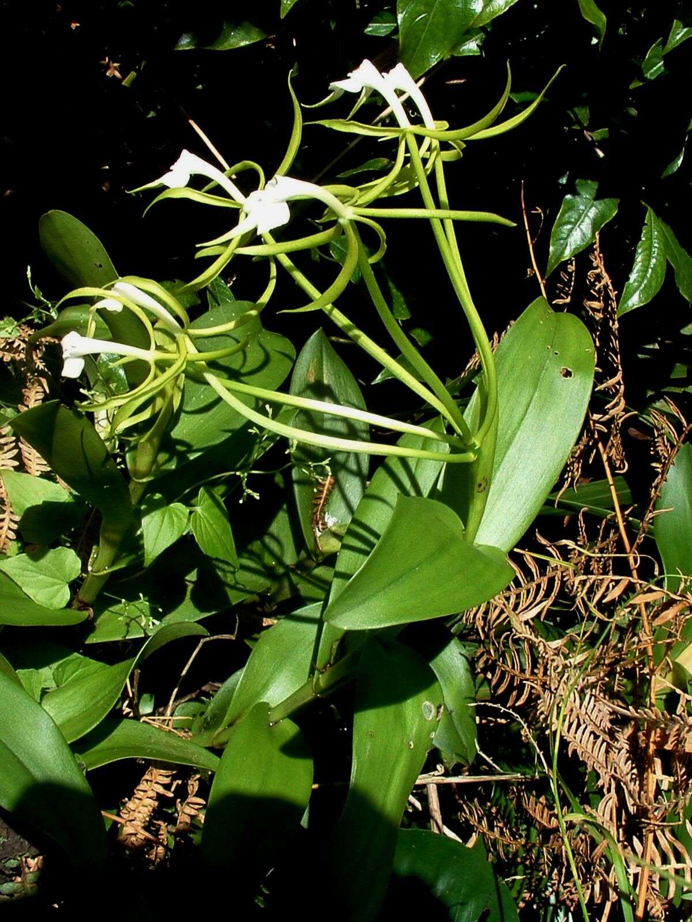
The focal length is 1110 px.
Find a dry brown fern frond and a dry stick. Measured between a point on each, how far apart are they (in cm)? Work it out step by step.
Dry brown fern frond: pixel (604, 376), depth ≈ 51.5 cm
Dry stick: pixel (531, 245), depth ≈ 50.0 cm
Difference in the image plane ≈ 6.8 cm
Depth difference = 51.5 - 50.0 = 1.5 cm
Total distance = sqrt(difference in the image plane^2 + depth difference^2) = sqrt(6.8^2 + 1.5^2) = 7.0 cm
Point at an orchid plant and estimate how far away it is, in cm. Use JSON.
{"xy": [341, 223], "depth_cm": 35.0}
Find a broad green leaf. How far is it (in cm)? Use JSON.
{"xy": [535, 416], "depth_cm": 42.0}
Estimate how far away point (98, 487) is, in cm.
39.8
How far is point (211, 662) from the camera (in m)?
0.498
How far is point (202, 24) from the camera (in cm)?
46.1
